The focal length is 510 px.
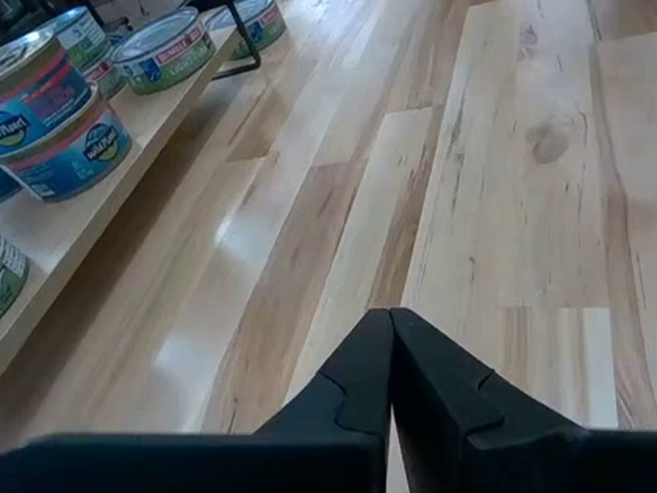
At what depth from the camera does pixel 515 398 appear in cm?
6.5

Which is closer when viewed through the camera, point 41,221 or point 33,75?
point 33,75

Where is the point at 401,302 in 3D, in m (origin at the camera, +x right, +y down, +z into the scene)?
(0.034, 0.027, 0.238)

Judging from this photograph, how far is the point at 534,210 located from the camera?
245mm

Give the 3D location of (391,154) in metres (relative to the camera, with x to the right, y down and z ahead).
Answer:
(0.041, -0.059, 0.321)

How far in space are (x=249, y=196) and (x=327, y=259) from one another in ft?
0.326

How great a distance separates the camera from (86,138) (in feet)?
1.104

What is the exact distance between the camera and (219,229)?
338 millimetres

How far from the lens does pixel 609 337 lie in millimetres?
188

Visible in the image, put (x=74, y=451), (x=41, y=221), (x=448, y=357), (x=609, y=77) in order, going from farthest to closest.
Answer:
(x=41, y=221), (x=609, y=77), (x=448, y=357), (x=74, y=451)

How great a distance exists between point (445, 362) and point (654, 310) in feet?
0.503

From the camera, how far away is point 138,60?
1.359 feet

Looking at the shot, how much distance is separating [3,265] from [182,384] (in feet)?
0.400

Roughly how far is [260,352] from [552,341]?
13.4cm

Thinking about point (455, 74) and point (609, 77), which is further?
point (455, 74)

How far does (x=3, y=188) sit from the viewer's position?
15.11 inches

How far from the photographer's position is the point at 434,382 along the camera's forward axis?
0.232 ft

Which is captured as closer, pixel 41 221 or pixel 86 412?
pixel 86 412

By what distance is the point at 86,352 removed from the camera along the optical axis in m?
0.304

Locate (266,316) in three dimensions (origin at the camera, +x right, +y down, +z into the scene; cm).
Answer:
(-3.2, 3.7, 26.7)

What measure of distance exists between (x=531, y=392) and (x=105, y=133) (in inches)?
12.13

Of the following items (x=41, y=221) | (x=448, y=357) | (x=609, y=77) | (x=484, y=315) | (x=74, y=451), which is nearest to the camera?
(x=74, y=451)

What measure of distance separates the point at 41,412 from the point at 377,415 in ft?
0.936
